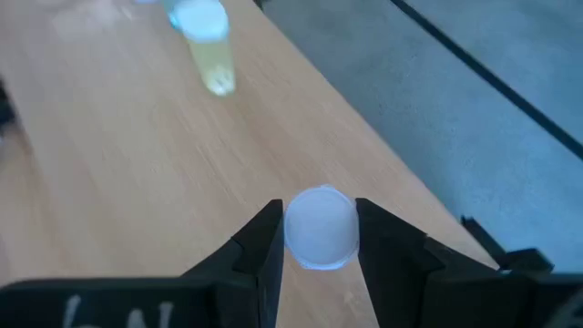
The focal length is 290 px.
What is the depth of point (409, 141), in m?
1.316
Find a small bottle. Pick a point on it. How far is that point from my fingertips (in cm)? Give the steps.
Where the fingertips would meet: pixel (318, 210), depth ≈ 10.9 cm
Small bottle: pixel (201, 17), depth ≈ 16.6 cm
Forward = object depth − fingertip depth = 16.6 − 10.9 = 5.7 cm
Right of the fingertips ≈ -6.1 cm
Down from the fingertips ≈ -10.1 cm
Total distance = √(forward² + right² + down²) = √(5.7² + (-6.1)² + (-10.1)²) = 13.1 cm
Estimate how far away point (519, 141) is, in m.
1.342
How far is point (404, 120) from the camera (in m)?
1.359
